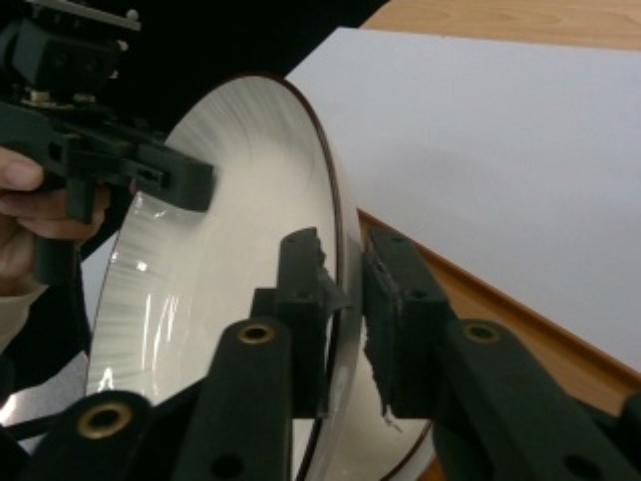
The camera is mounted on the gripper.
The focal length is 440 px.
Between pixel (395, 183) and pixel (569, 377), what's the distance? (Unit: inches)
7.9 inches
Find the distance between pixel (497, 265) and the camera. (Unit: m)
0.282 metres
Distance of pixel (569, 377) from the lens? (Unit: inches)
8.7 inches
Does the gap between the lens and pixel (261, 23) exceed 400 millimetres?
yes
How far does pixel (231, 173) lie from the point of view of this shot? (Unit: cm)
19.4 centimetres
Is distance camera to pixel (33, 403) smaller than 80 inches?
yes
